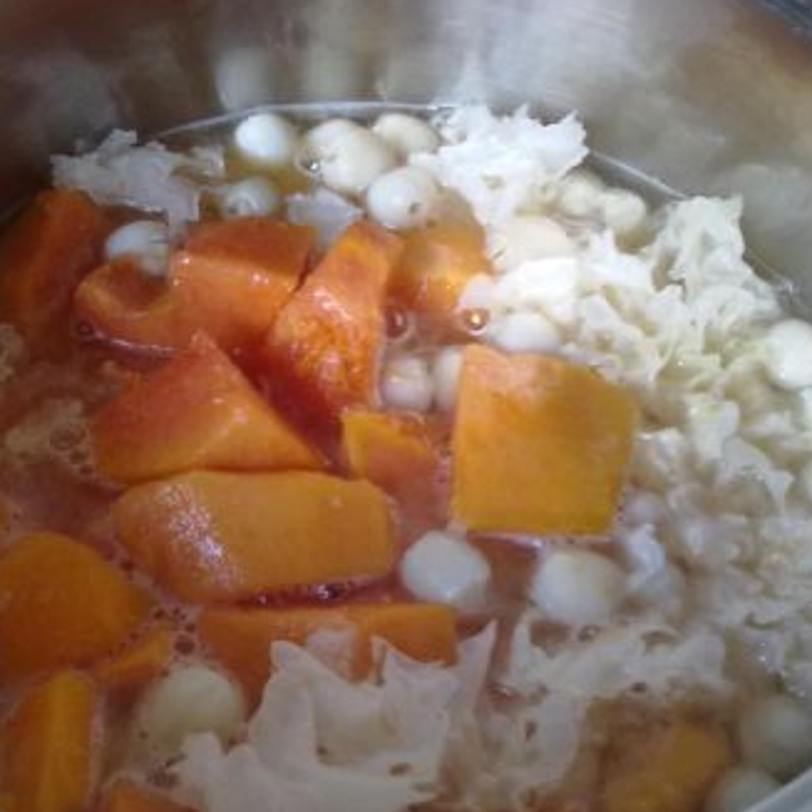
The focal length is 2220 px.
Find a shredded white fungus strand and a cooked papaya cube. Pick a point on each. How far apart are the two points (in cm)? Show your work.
Shredded white fungus strand: pixel (140, 177), depth ~ 44.3 cm
Cooked papaya cube: pixel (254, 532), depth ~ 37.3 cm
Gap across the image ~ 7.2 cm
Depth gap = 44.3 - 37.3 = 7.0 cm
Total distance = sqrt(gap across the image**2 + depth gap**2) = sqrt(7.2**2 + 7.0**2) = 10.0 cm
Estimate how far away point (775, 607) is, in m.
0.382
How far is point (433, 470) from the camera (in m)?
0.398
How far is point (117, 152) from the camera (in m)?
0.448
